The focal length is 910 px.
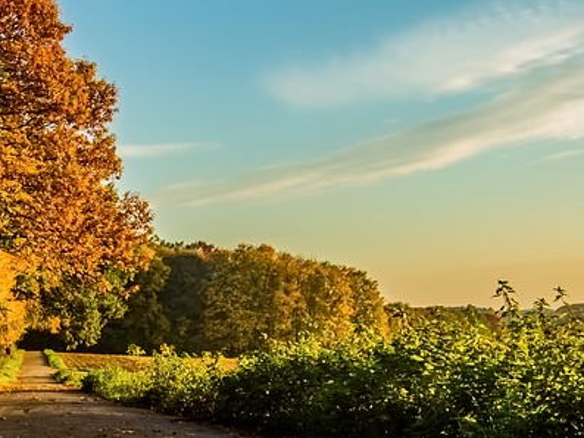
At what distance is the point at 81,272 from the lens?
22.1 m

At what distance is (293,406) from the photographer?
12.2m

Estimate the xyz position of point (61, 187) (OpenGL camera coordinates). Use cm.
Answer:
(-556, 77, -2145)

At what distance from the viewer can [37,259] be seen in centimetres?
2189

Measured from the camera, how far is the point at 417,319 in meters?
11.4

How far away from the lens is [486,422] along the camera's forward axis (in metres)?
8.96

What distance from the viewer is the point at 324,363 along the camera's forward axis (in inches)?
480

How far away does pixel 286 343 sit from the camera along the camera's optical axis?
14.7m

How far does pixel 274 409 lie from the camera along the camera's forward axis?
502 inches

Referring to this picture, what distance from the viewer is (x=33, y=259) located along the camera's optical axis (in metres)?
22.1
